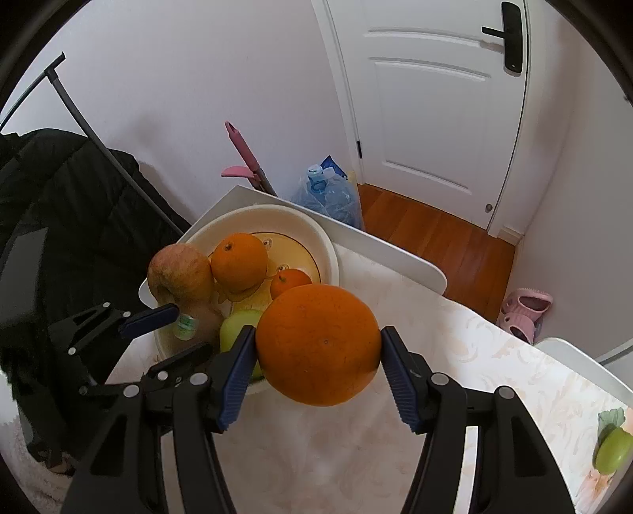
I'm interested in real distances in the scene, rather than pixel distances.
Operator: what is distance between the spot at pixel (209, 175) and the spot at pixel (476, 223)
Robot: 120.1 centimetres
Operator: which one closer to camera, the spot at pixel (155, 198) or the spot at pixel (209, 175)?
Robot: The spot at pixel (155, 198)
Operator: What's the depth to the spot at pixel (152, 236)?
Robot: 45.1 centimetres
Operator: Could you estimate how far the spot at pixel (308, 375) is from the camera?
Robot: 9.5 centimetres
Operator: Could you estimate how far the spot at pixel (377, 418) is from the camera?
Robot: 15.3 centimetres
Operator: What distance separates the spot at pixel (442, 328) from the camera?
Robot: 17.4 centimetres
Operator: Tell me the distance from the camera to the spot at pixel (476, 223).
Robot: 101.9 centimetres
Operator: Report the point-to-point distance between the spot at pixel (442, 328) and the spot at pixel (377, 418).
Robot: 8.8 centimetres
